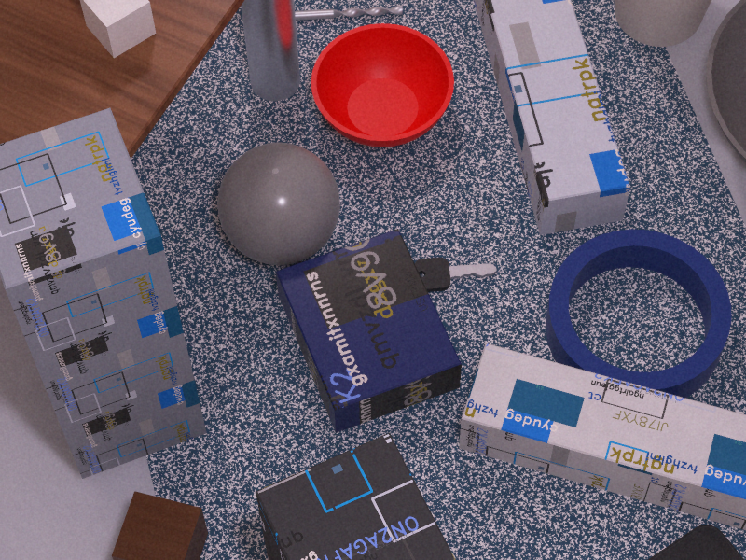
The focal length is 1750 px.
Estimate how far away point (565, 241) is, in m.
0.977
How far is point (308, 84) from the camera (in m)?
1.031
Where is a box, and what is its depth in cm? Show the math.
Pixel: (368, 329)
Edges: (336, 250), (402, 408)
Size in pixels = √((402 - 336)² + (408 - 250)²) = 171 px
True size ≈ 9.2 cm
Depth = focal length × true size / size in pixels = 1750 × 9.2 / 171 = 94.2 cm
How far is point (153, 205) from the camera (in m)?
0.991
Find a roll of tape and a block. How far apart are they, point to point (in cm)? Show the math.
Roll of tape: at (657, 259), depth ≈ 95.6 cm
Block: at (118, 22), depth ≈ 84.1 cm
Difference in the image plane ≈ 30.0 cm
Depth difference = 95.6 - 84.1 = 11.5 cm
Distance = √(difference in the image plane² + depth difference²) = √(30.0² + 11.5²) = 32.1 cm
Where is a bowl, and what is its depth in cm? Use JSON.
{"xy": [382, 84], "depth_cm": 102.5}
